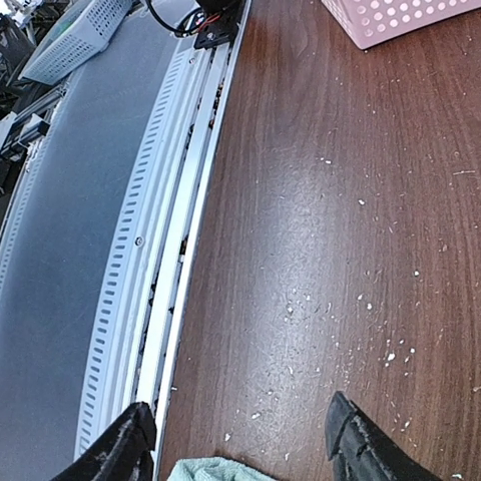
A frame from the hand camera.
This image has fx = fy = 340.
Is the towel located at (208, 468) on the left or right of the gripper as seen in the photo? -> It's left for the towel located at (208, 468).
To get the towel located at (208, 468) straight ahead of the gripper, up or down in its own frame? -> It's down in the gripper's frame.
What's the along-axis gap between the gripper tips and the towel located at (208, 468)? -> The towel located at (208, 468): 2.6 inches.
